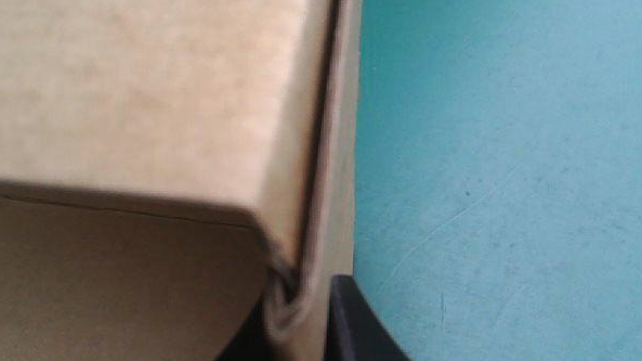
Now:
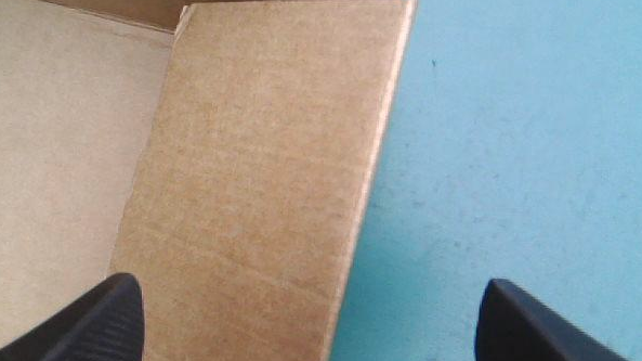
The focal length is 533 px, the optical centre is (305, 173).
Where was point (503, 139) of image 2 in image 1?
out of view
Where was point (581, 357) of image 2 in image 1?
on the gripper
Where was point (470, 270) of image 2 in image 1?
out of view
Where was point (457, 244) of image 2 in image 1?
out of view
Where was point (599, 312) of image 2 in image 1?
out of view
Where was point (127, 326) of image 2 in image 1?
on the gripper
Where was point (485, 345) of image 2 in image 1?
on the gripper
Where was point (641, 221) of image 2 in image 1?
out of view
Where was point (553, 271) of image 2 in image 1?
out of view
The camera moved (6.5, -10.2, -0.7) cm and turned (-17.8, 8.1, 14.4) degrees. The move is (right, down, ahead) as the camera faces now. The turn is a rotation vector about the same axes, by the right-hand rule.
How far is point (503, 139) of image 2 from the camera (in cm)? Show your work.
Same point in image 1: out of view, so can't triangulate
Estimated depth ≈ 25.9 cm
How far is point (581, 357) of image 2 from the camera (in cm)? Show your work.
Same point in image 1: it moves with the camera, so can't triangulate
Estimated depth ≈ 8.7 cm
